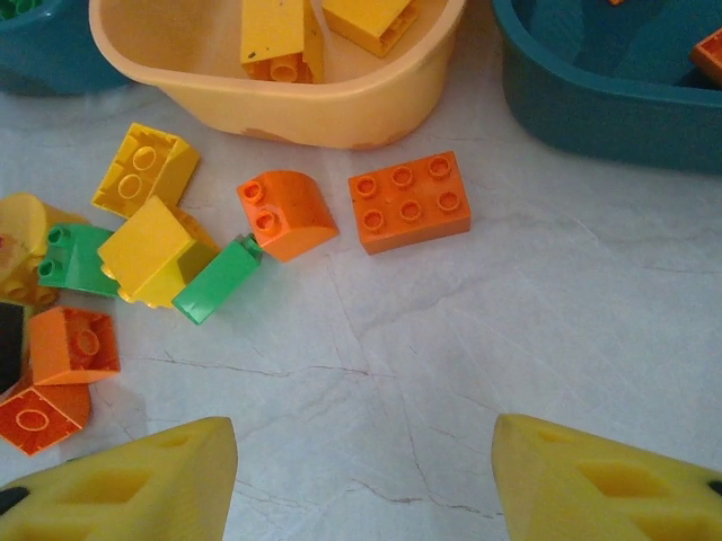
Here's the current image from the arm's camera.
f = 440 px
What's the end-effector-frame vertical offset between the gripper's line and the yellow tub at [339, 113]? Around 5.2 cm up, I think.
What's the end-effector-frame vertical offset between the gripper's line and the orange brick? Around 1.7 cm up, I think.
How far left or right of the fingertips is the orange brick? 2.1 cm to the right, roughly.
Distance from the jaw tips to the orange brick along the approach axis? Roughly 11.1 cm ahead of the tips.
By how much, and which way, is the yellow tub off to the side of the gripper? 0.9 cm to the left or so.
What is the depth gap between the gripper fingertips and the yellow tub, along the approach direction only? It's 11.5 cm.
